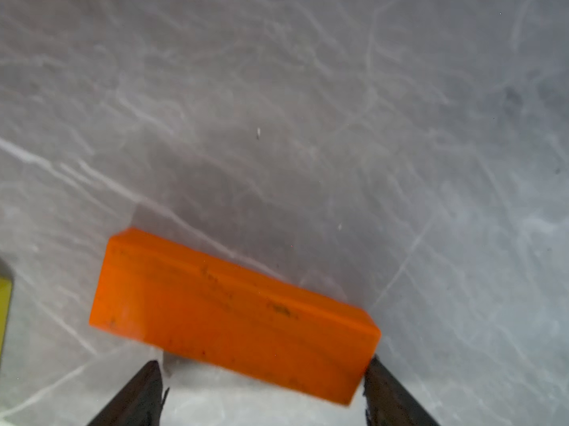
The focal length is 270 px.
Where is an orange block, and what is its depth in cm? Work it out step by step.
Location: (180, 300)
Edge pixels: (101, 272), (366, 367)
Span in pixels = √((366 − 101)² + (367 − 272)²) = 282 px
True span ≈ 9.0 cm
Distance = focal length × true span / span in pixels = 270 × 9.0 / 282 = 8.6 cm
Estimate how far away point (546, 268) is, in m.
0.10
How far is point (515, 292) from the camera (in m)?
0.10
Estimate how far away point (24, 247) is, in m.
0.10
